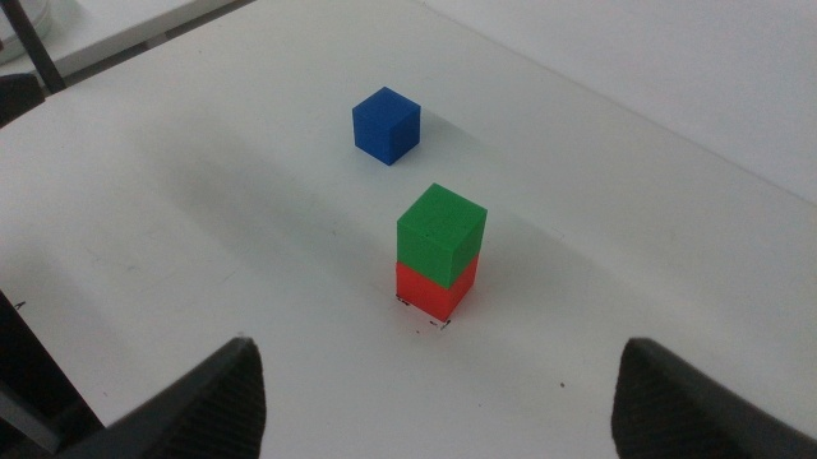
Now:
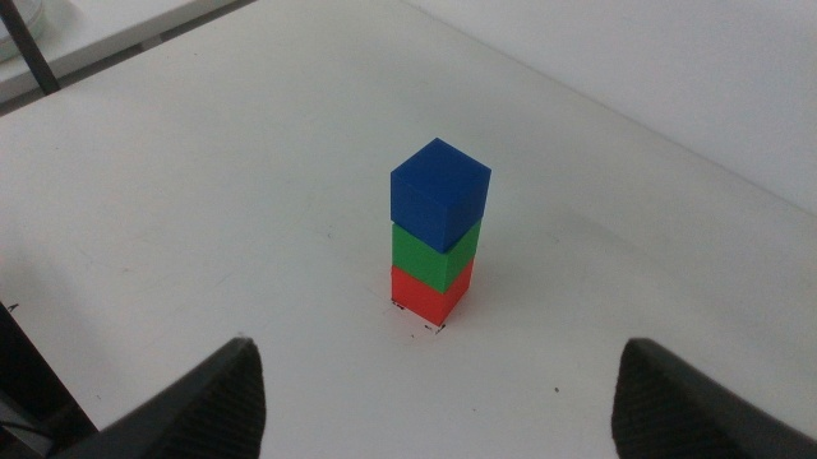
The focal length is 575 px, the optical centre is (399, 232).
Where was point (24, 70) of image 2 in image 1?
[29, 70]
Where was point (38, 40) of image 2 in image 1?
[44, 39]
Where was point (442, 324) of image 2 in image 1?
[447, 320]
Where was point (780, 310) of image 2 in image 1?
[787, 305]
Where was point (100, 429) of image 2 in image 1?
[105, 426]
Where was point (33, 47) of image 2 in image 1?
[39, 46]
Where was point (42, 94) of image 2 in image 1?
[49, 93]
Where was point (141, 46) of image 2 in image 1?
[146, 44]
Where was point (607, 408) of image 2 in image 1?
[612, 404]
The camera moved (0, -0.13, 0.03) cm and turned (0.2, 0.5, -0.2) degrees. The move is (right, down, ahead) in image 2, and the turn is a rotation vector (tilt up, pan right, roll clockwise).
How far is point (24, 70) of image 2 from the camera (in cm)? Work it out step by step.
Same point in image 1: (29, 70)
Lens distortion: small
Without the rotation = (29, 70) rotated by (-0.2, -0.5, 0.2) degrees = (23, 70)
Disparity in x = 23 - 24 = -1 px, too small to triangulate
Depth by eye ≈ 68.0 cm
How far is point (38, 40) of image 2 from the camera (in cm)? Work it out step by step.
Same point in image 1: (44, 39)
Lens distortion: small
Without the rotation = (44, 39) rotated by (-0.2, -0.5, 0.2) degrees = (38, 39)
Disparity in y = 39 - 40 = -1 px, too small to triangulate
Depth by eye ≈ 71.9 cm
